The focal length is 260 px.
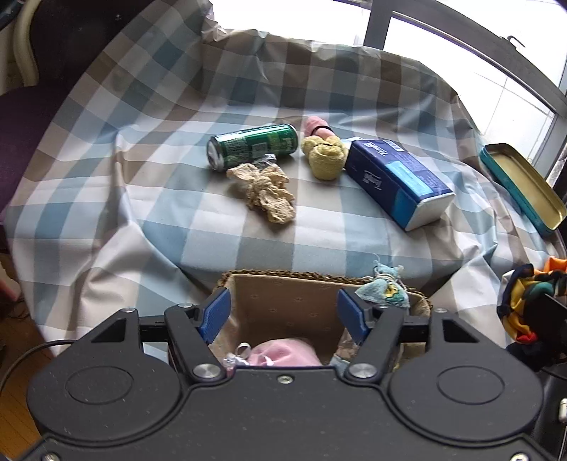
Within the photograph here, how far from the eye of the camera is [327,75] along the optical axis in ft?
1.938

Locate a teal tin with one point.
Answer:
[523,188]

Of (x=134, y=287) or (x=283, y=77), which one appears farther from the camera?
(x=283, y=77)

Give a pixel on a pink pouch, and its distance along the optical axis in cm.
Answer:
(284, 355), 24.3 cm

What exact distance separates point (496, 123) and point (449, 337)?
1.734 meters

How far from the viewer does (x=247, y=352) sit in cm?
24.6

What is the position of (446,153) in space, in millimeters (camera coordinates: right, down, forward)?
(443, -215, 611)

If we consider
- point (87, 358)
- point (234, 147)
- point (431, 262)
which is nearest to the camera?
point (87, 358)

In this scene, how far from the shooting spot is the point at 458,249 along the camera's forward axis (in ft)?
1.111

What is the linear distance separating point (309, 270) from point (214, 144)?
224 millimetres

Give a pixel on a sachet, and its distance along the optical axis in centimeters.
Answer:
(385,289), 24.0 centimeters

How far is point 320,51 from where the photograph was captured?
1.856 ft

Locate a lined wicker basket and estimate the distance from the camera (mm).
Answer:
(284,280), 266 mm

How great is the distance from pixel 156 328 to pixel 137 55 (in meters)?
0.645

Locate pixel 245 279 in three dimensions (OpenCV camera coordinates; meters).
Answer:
(-0.041, 0.050, 0.264)

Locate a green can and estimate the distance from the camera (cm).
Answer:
(253,145), 38.5 cm

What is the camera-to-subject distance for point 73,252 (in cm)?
26.6

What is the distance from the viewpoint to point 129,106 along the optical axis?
0.485 metres

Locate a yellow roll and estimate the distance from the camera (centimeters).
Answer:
[324, 158], 38.6 centimeters

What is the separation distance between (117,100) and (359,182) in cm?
54.9

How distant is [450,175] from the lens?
491 mm

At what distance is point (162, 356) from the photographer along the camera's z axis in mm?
198

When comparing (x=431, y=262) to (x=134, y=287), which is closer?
(x=134, y=287)
